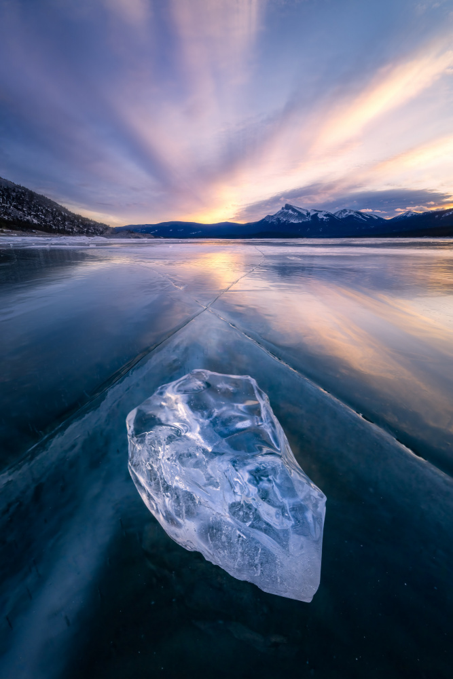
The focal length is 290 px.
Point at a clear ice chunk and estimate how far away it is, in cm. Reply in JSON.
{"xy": [229, 482], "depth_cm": 42.7}
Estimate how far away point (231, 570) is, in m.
0.379
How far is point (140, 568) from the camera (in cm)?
37.5
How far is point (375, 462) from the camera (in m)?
0.484
